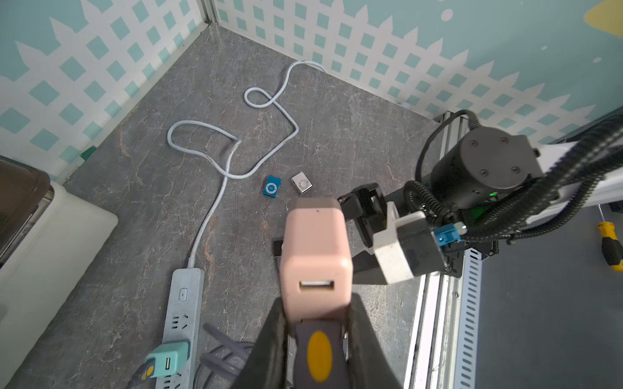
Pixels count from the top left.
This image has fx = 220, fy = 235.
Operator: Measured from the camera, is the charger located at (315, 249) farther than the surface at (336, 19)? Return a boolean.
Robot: false
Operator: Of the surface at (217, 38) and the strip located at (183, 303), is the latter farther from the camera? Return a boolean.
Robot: false
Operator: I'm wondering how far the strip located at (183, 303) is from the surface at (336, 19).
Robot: 64.0 centimetres
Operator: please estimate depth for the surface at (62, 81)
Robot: 38.9 centimetres
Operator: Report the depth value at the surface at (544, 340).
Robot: 42.9 centimetres
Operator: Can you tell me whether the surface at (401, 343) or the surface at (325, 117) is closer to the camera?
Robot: the surface at (401, 343)
